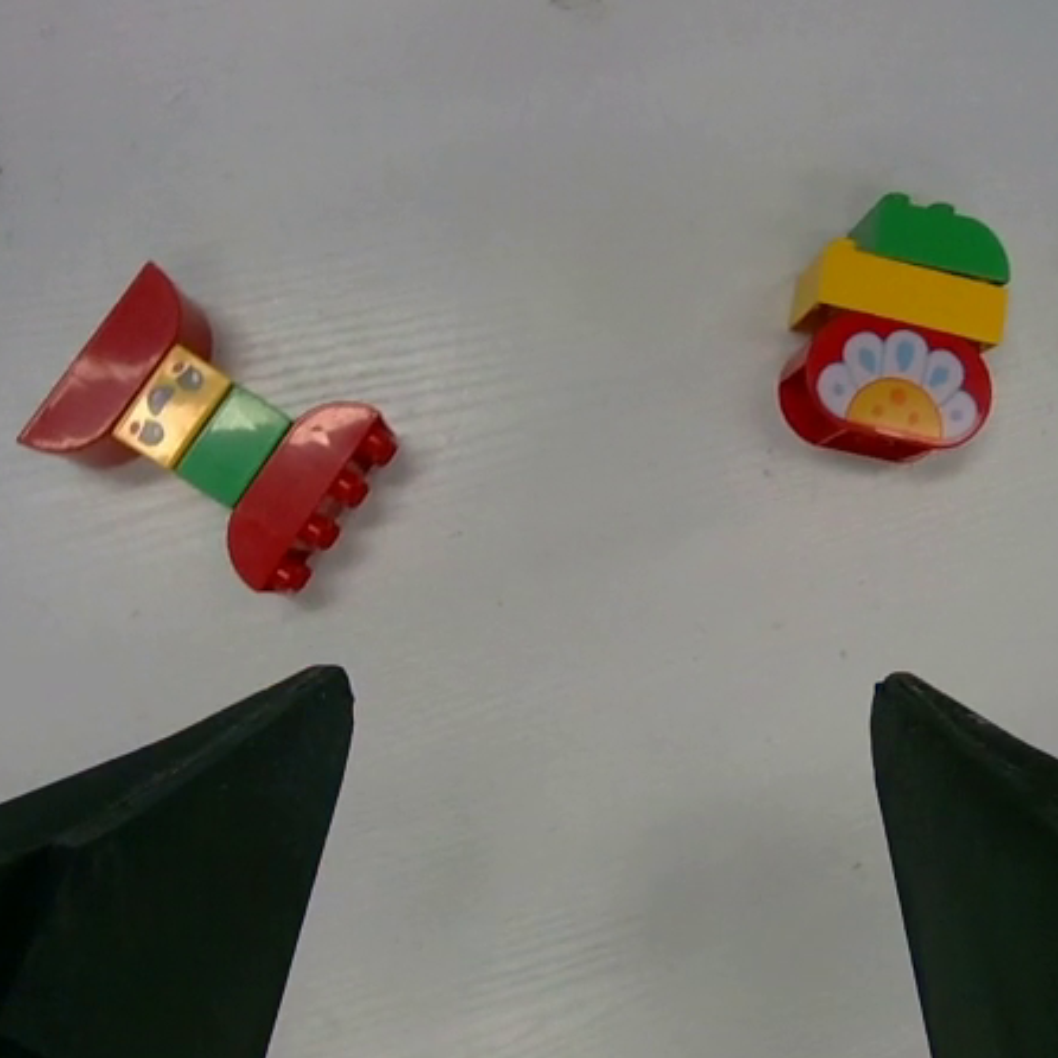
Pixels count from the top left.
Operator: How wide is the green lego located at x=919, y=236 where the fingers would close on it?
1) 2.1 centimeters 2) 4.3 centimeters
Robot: 1
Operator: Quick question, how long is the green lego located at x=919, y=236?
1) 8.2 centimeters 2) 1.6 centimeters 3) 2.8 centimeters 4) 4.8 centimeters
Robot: 4
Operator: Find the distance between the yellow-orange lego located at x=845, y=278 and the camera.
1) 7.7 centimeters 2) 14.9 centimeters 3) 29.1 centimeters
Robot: 3
